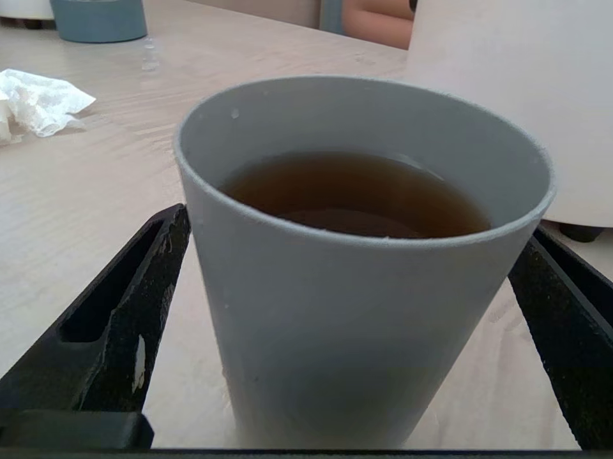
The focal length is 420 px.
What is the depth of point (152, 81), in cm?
47.2
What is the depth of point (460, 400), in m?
0.162
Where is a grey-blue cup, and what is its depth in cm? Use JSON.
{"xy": [346, 311], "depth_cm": 7.0}
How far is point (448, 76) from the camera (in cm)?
25.2
